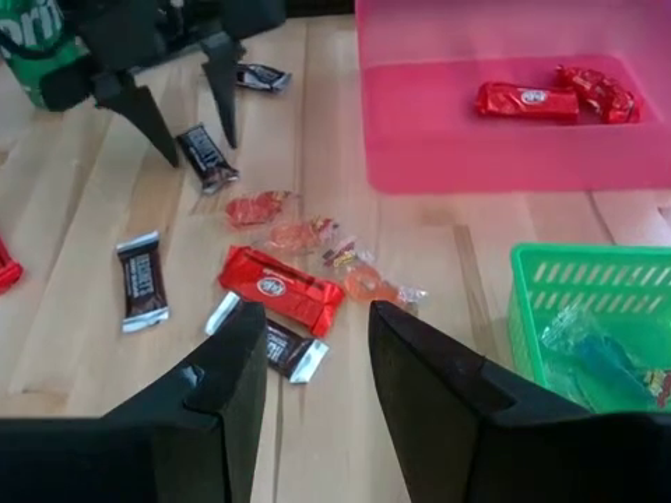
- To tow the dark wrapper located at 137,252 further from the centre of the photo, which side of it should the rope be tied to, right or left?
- left
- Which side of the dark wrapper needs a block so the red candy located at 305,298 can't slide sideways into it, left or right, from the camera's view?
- right
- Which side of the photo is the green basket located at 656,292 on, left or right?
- right
